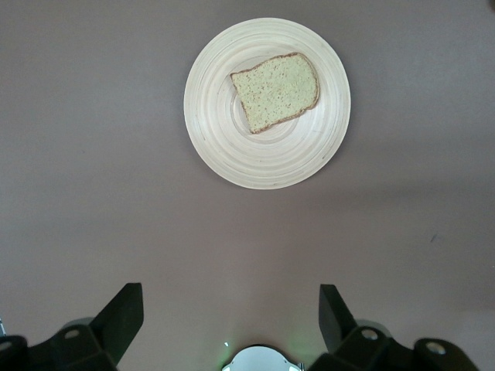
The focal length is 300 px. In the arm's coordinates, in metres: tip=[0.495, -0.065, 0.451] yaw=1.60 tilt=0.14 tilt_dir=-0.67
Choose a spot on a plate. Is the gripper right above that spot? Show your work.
Plate: pixel (274, 158)
Where the gripper would land: (264, 177)
Offset right in the picture ~ 0.018 m
Offset up in the picture ~ 0.033 m
Picture right, in the arm's axes = (cos(yaw), sin(yaw)) = (cos(1.60), sin(1.60)) = (-0.029, 1.000)
Picture up, in the arm's axes = (-sin(yaw), cos(yaw)) = (-1.000, -0.029)
Move = offset right * picture right + offset up * picture up = 0.018 * (-0.029, 1.000) + 0.033 * (-1.000, -0.029) = (-0.034, 0.017) m
New position = tip + move = (0.495, -0.065) + (-0.034, 0.017) = (0.461, -0.048) m
Distance to move = sqrt((-0.034)**2 + 0.017**2) = 0.038 m
Lined up (within 0.02 m)? 0.038 >= 0.02, so no
